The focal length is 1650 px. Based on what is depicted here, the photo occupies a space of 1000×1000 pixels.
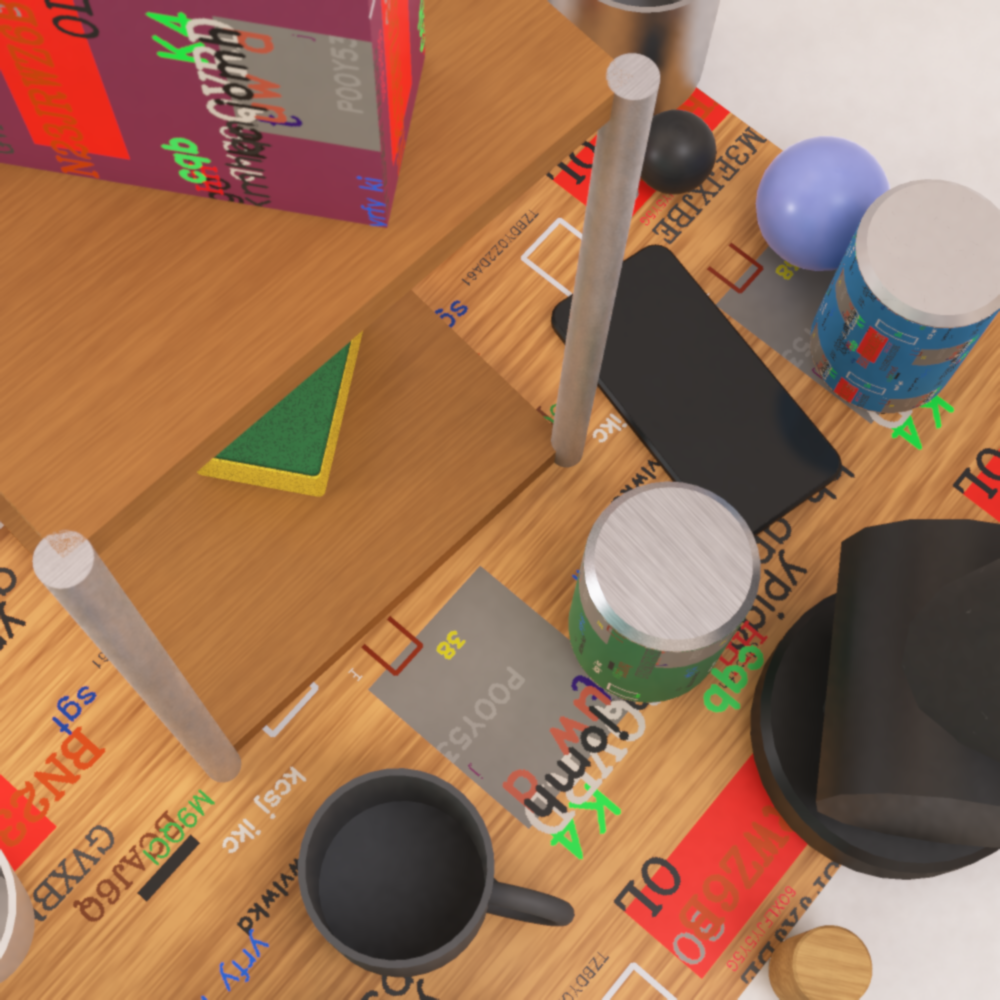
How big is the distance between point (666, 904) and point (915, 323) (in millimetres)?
283

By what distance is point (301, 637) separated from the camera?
76.9cm

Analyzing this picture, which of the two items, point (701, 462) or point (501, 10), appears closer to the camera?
point (501, 10)

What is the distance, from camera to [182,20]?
40.4 centimetres

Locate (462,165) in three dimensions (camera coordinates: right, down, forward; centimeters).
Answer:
(-1.1, -10.0, 49.6)

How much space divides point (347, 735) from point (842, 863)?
23.4cm

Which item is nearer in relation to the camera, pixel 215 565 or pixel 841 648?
pixel 841 648

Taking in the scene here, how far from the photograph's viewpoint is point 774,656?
0.76 m

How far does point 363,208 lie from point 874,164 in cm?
40.5

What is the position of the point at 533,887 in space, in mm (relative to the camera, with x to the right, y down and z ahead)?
(15, 176, 750)

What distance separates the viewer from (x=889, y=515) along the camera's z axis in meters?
0.81

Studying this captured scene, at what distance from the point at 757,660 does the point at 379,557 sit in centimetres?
18.6

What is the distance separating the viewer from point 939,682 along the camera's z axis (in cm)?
61.4

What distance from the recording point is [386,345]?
32.18 inches

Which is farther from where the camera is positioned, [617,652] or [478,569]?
[478,569]

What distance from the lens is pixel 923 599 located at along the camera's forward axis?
0.65 m

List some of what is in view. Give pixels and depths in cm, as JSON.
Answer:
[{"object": "ball", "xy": [817, 199], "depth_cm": 79.7}]

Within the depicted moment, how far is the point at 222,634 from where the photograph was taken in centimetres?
76.8
